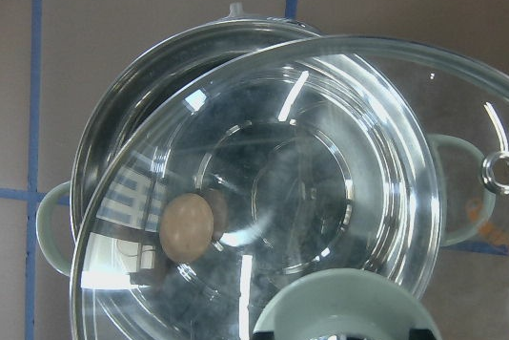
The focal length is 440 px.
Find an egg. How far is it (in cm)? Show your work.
Location: (187, 220)
Endpoints: (186, 193), (186, 262)
Size in the image = 262 - 193 = 69 px
True size ~ 3.9 cm
Distance from the camera = focal length * true size / size in the image = 440 * 3.9 / 69 = 24.9 cm
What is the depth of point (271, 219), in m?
0.287
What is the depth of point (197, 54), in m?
0.287
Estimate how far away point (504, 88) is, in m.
0.179
